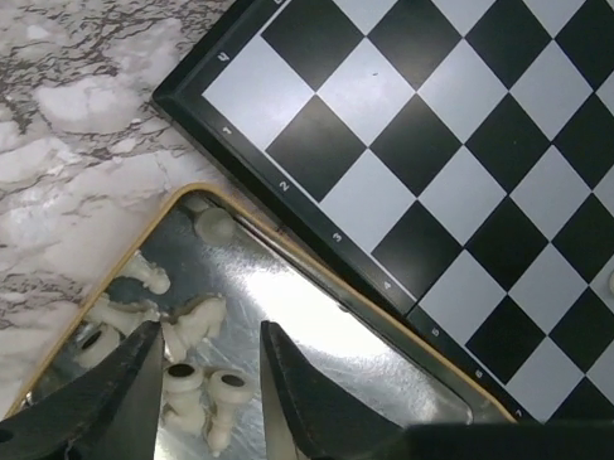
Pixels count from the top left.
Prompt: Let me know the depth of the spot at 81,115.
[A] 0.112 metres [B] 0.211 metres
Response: B

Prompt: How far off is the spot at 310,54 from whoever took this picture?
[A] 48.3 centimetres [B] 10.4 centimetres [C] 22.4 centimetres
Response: C

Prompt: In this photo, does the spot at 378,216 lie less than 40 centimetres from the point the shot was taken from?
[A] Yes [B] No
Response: A

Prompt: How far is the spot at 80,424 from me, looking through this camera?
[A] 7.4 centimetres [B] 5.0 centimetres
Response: A

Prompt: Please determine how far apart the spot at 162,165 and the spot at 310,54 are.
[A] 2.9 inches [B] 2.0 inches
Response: A

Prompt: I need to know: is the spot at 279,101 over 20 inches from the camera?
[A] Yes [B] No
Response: B

